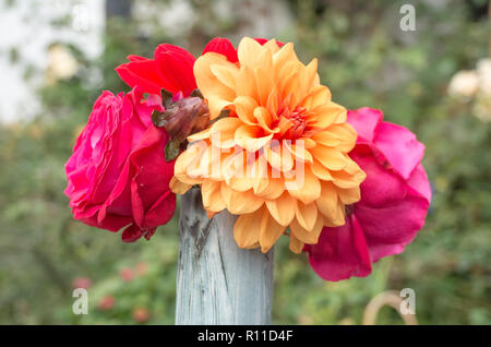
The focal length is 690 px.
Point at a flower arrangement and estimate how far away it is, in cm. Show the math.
Pixel: (249, 155)
Opposite edges: (88, 122), (429, 194)
Span in the image = √((429 − 88)² + (194 − 122)²) = 349 px
True span ≈ 19.5 cm
Distance = focal length × true span / span in the image = 690 × 19.5 / 349 = 38.6 cm
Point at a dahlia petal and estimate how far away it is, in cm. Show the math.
Pixel: (213, 83)
Opposite edges: (206, 54), (219, 114)
Span in the image = √((219 − 206)² + (114 − 54)²) = 61 px
True span ≈ 3.4 cm
Distance = focal length × true span / span in the image = 690 × 3.4 / 61 = 38.5 cm
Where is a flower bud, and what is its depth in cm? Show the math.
Pixel: (183, 118)
Opposite edges: (155, 126), (207, 110)
Span in the image = √((207 − 155)² + (126 − 110)²) = 54 px
True span ≈ 3.0 cm
Distance = focal length × true span / span in the image = 690 × 3.0 / 54 = 38.3 cm
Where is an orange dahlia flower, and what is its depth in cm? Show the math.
Pixel: (270, 146)
Opposite edges: (241, 42), (300, 251)
Span in the image = √((300 − 241)² + (251 − 42)²) = 217 px
True span ≈ 11.9 cm
Distance = focal length × true span / span in the image = 690 × 11.9 / 217 = 37.8 cm
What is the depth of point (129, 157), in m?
0.383
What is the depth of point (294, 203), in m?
0.376
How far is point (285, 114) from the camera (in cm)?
38.3
